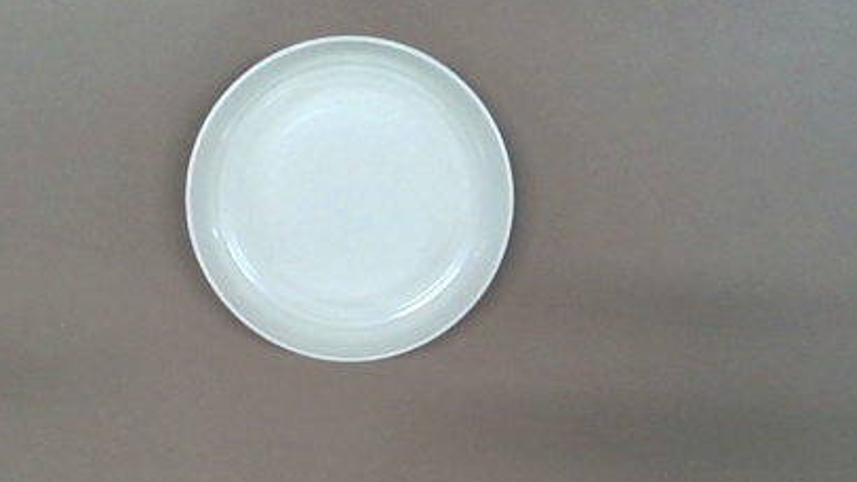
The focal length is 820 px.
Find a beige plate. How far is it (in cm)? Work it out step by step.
Location: (350, 198)
Endpoints: (186, 198), (512, 198)
Span in the image = 512 - 186 = 326 px
True span ~ 19.8 cm
Distance = focal length * true span / span in the image = 820 * 19.8 / 326 = 49.8 cm
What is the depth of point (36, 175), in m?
0.516
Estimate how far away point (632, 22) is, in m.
0.484
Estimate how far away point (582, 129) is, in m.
0.501
